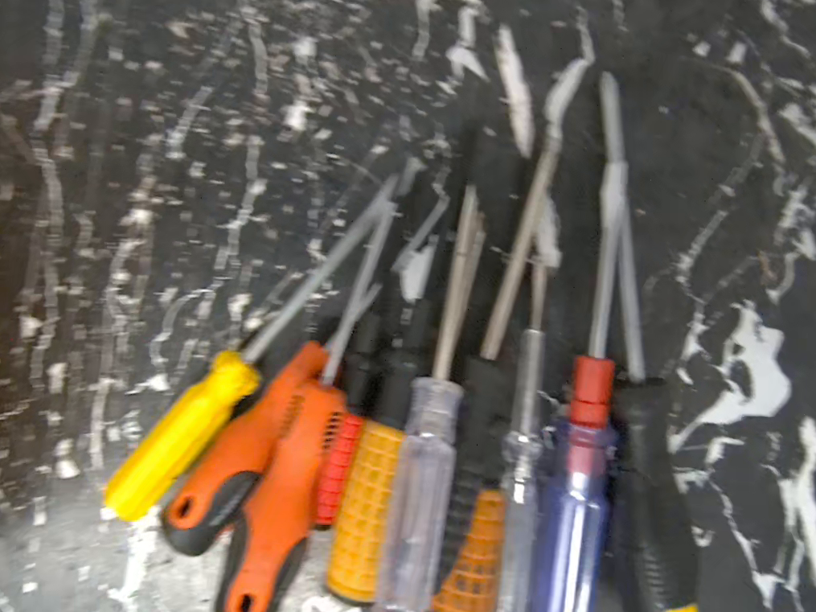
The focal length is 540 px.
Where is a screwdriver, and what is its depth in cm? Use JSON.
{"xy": [190, 424], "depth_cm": 19.3}
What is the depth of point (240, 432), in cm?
18.9
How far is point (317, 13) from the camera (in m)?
0.194
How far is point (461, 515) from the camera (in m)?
0.174
